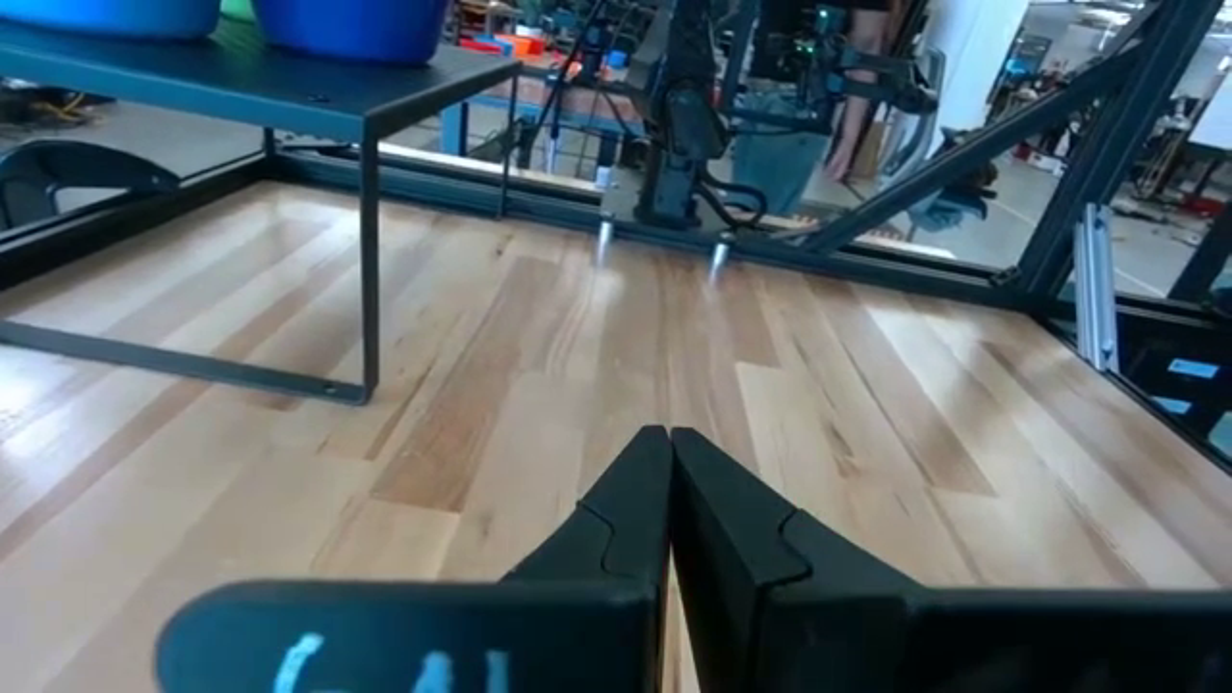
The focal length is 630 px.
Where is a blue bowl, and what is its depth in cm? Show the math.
Location: (378, 31)
Edge pixels: (264, 32), (441, 32)
Span in the image = 441 - 264 = 177 px
True span ≈ 9.6 cm
Depth = focal length * true span / span in the image = 630 * 9.6 / 177 = 34.2 cm
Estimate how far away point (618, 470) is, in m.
0.09
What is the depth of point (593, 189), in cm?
64.3
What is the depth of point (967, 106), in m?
3.90
